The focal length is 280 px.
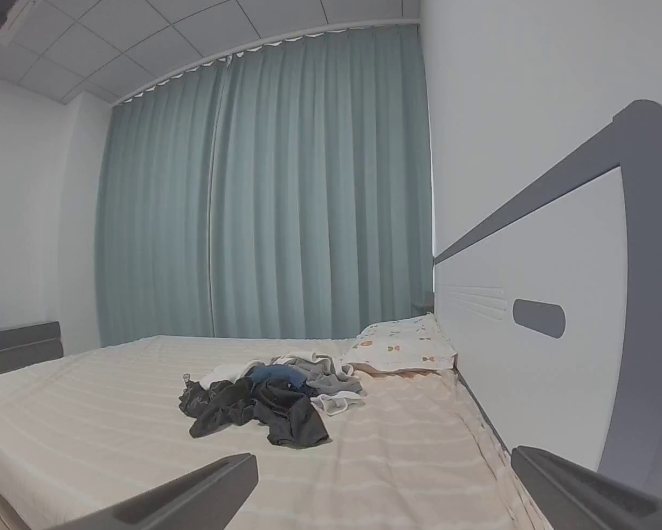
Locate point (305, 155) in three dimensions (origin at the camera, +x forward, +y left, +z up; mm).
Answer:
(2100, 200, 827)

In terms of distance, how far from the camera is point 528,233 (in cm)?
34.4

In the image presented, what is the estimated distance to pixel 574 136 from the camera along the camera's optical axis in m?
0.219

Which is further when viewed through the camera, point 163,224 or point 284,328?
point 163,224

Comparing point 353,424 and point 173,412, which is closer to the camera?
point 353,424

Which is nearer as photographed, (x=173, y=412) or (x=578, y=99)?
(x=578, y=99)

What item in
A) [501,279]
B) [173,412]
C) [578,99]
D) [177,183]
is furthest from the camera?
[177,183]

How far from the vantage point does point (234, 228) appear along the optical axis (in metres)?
2.207

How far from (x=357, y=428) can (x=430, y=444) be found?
16.9 centimetres

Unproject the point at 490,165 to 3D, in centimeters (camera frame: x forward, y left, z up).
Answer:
(53.9, -33.5, 22.9)

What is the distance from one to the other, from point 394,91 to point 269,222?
4.499ft

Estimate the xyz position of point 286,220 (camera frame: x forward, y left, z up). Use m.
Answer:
(2.099, 0.329, 0.331)

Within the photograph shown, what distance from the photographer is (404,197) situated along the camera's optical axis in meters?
1.919

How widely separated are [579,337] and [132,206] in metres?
3.265

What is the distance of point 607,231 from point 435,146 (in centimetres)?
158.3

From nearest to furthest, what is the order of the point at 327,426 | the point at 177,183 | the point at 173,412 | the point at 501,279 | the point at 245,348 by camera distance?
1. the point at 501,279
2. the point at 327,426
3. the point at 173,412
4. the point at 245,348
5. the point at 177,183

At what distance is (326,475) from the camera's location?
15.26 inches

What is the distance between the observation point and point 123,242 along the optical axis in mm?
2532

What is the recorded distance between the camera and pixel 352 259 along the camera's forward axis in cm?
196.8

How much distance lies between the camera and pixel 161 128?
2497 mm

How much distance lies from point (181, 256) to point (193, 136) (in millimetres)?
1072

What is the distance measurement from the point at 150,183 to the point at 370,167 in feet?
6.716

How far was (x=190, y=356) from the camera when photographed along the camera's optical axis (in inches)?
50.91
